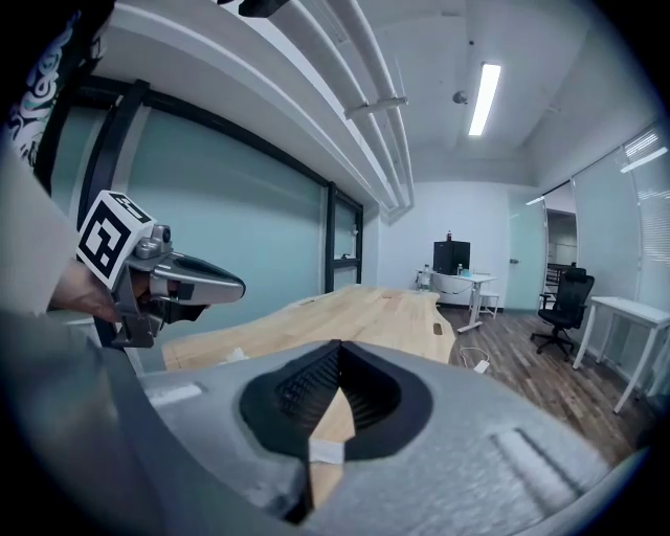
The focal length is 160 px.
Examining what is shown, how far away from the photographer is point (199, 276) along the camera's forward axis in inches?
5.32

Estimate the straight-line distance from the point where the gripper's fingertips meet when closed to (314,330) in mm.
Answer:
521

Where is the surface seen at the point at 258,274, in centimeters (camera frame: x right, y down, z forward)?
(-56.3, 9.1, 105.2)

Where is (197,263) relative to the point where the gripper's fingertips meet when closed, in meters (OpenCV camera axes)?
(-0.180, -0.051, 0.065)

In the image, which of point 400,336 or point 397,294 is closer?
point 400,336

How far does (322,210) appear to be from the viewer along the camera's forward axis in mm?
1660

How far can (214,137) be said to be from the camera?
643 millimetres

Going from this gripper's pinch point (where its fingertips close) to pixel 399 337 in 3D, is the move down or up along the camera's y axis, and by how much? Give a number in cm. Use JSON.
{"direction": "down", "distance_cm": 22.0}

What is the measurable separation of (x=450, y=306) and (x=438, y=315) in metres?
2.802

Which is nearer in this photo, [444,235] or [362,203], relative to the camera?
[362,203]

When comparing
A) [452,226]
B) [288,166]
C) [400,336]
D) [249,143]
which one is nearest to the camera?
[400,336]

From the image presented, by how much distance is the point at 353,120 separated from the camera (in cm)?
93.7

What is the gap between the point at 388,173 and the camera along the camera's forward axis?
1782mm

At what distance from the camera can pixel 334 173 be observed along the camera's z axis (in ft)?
4.692

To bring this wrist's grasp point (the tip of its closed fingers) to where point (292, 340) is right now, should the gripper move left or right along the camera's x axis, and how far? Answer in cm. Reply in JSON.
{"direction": "left", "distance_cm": 14.5}

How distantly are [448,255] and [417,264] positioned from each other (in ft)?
3.401

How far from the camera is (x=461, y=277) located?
6.203 feet

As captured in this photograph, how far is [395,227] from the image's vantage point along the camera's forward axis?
328.9 cm

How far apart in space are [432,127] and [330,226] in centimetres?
284.0

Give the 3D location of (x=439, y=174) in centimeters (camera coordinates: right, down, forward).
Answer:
(214.4, -185.5, 278.4)

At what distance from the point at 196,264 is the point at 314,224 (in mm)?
1463

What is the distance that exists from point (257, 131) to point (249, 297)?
3.626ft

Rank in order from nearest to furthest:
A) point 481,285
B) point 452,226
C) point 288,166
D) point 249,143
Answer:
point 249,143 < point 288,166 < point 481,285 < point 452,226

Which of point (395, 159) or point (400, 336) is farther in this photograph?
point (395, 159)

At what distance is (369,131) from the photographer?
1052mm

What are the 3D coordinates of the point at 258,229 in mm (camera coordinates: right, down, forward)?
(-553, -223, 1025)

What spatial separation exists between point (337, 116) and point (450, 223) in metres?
2.916
